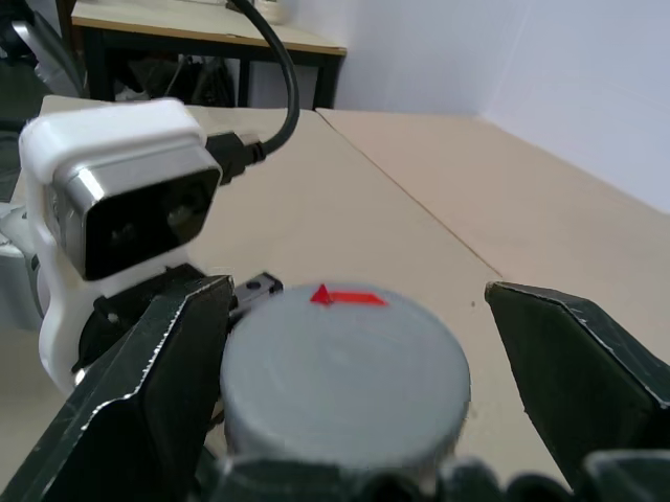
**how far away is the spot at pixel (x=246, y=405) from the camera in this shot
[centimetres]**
6.3 cm

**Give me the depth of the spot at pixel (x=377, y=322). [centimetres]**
8.2 cm

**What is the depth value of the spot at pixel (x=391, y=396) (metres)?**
0.068 m

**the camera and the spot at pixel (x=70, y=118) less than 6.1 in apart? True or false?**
true

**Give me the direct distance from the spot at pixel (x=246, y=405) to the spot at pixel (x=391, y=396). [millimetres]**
23 mm

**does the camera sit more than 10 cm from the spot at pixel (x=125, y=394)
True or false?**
false

